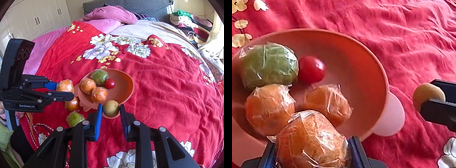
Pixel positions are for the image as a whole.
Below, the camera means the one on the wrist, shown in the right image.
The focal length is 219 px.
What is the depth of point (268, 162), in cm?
9.5
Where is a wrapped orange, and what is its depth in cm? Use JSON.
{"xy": [311, 151], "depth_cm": 9.4}
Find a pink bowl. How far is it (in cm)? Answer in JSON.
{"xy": [355, 74], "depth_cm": 22.7}
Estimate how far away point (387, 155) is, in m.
0.191
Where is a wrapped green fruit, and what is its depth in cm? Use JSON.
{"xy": [268, 68], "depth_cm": 18.1}
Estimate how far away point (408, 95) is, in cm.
22.3
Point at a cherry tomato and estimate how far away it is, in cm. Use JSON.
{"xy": [311, 69], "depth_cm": 20.6}
